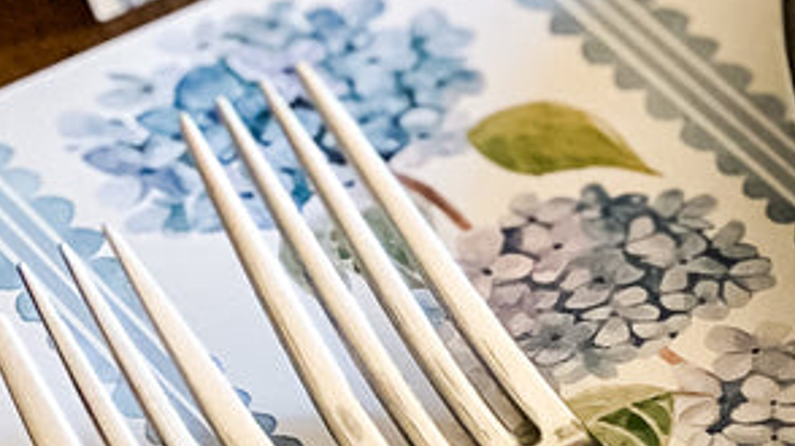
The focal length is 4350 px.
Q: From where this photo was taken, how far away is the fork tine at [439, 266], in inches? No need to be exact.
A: 18
